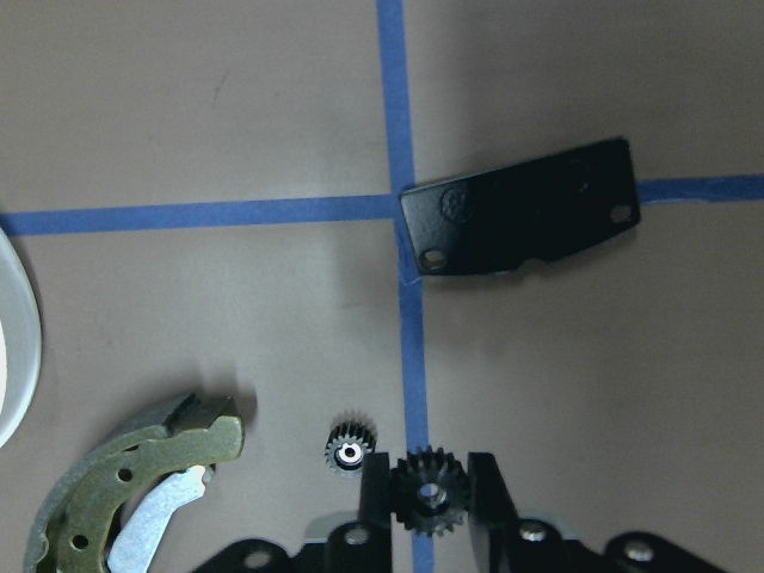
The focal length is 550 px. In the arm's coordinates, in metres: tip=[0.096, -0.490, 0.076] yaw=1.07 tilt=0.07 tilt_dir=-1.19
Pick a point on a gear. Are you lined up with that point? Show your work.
Gear: at (431, 484)
Going straight down, the gripper lands at: (428, 487)
Gap right in the image ≈ 0.001 m
Gap up in the image ≈ 0.007 m
Image right, in the arm's axes = (cos(yaw), sin(yaw)) = (cos(1.07), sin(1.07)) = (0.480, 0.877)
Image up, in the arm's axes = (-sin(yaw), cos(yaw)) = (-0.877, 0.480)
Move = gap right × image right + gap up × image up = 0.001 × (0.480, 0.877) + 0.007 × (-0.877, 0.480) = (-0.006, 0.004) m
Target = tip + move = (0.096, -0.490) + (-0.006, 0.004) = (0.090, -0.486) m
Distance to move = √((-0.006)² + 0.004²) = 0.007 m
Lined up (within 0.02 m)? 0.007 < 0.02, so yes
